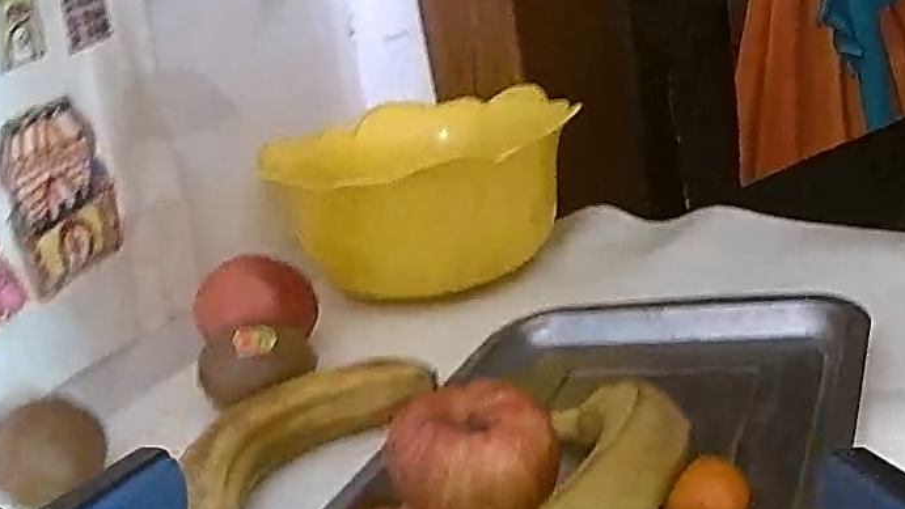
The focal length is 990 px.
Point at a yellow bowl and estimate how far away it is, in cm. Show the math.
Pixel: (422, 202)
Opposite edges: (294, 217), (556, 181)
Span in pixels = sqrt((556 - 294)^2 + (217 - 181)^2) = 264 px
Real span ≈ 16.8 cm
Depth = focal length * real span / span in pixels = 990 * 16.8 / 264 = 63.0 cm
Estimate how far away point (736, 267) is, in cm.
60.2
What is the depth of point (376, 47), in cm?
78.0
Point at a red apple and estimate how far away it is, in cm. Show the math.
Pixel: (473, 450)
Opposite edges: (407, 507), (537, 405)
Span in pixels = sqrt((537 - 407)^2 + (507 - 405)^2) = 165 px
Real span ≈ 6.3 cm
Depth = focal length * real span / span in pixels = 990 * 6.3 / 165 = 37.8 cm
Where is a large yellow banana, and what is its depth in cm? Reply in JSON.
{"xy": [633, 432], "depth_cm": 35.9}
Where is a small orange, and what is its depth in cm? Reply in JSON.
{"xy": [705, 504], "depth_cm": 33.7}
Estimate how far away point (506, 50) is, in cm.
73.5
